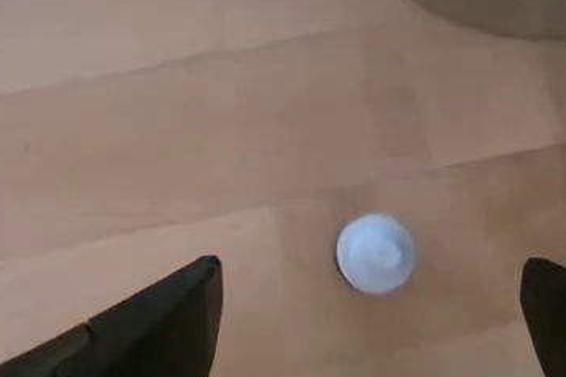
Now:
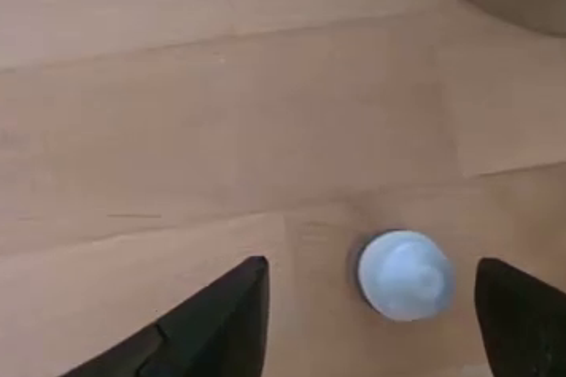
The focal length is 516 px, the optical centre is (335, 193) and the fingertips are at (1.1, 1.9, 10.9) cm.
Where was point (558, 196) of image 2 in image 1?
[522, 181]
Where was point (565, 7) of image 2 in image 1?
[519, 13]
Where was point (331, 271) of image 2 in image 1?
[317, 256]
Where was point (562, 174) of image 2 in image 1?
[522, 162]
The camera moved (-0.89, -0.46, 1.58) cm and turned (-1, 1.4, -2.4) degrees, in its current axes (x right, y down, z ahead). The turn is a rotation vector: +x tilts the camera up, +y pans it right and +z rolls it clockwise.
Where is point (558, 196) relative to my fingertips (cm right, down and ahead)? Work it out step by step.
Match in image 1: (522, 181)
Lens distortion: small
Corrected for the turn = (522, 181) rotated by (1, -1.4, 2.4) degrees = (508, 180)
Disparity in x = 508 - 558 = -50 px
Pixels from centre = 508 - 335 = 173 px
Depth = (focal length · move right - pixels from centre · move ahead) / disparity = (516 · (-0.89) - 173 · 1.58) / (-50) = (-459.24 - 273.34) / (-50) = -732.58 / (-50) = 14.7 cm
Right of the camera = (x - centre x) · depth / focal length = (558 - 335) · 14.7 / 516 = 6.4 cm
Down from the camera = (y - centre y) · depth / focal length = (196 - 193) · 14.7 / 516 = 0.1 cm
From the fingertips = (right, down, depth) - fingertips = (6.4, 0.1, 14.7) - (1.1, 1.9, 10.9) = (5.3, -1.8, 3.8) cm
Between the fingers? no
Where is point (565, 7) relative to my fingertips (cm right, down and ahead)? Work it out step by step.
Match in image 1: (519, 13)
Lens distortion: small
Corrected for the turn = (519, 13) rotated by (1, -1.4, 2.4) degrees = (514, 12)
Disparity in x = 514 - 565 = -51 px
Pixels from centre = 514 - 335 = 179 px
Depth = (focal length · move right - pixels from centre · move ahead) / disparity = (516 · (-0.89) - 179 · 1.58) / (-51) = (-459.24 - 282.82) / (-51) = -742.06 / (-51) = 14.6 cm
Right of the camera = (x - centre x) · depth / focal length = (565 - 335) · 14.6 / 516 = 6.5 cm
Down from the camera = (y - centre y) · depth / focal length = (7 - 193) · 14.6 / 516 = -5.3 cm
From the fingertips = (right, down, depth) - fingertips = (6.5, -5.3, 14.6) - (1.1, 1.9, 10.9) = (5.4, -7.2, 3.7) cm
Between the fingers? no
